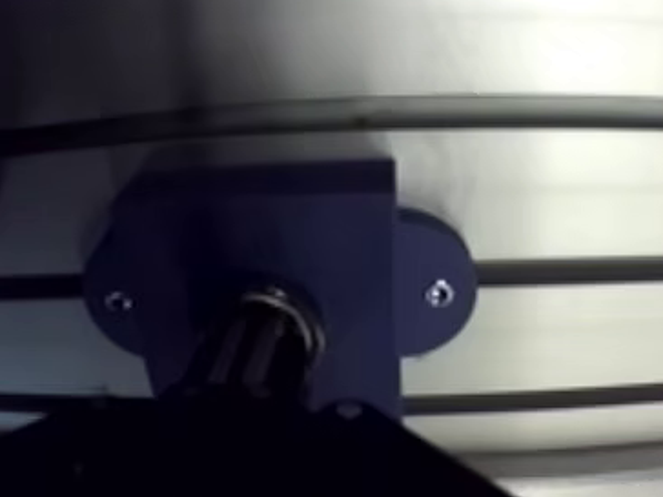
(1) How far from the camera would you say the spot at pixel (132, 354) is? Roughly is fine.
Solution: 21 centimetres or so.
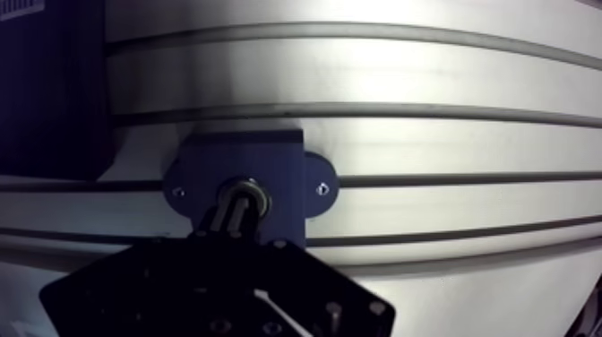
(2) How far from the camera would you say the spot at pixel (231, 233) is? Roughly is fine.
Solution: 14 centimetres or so.
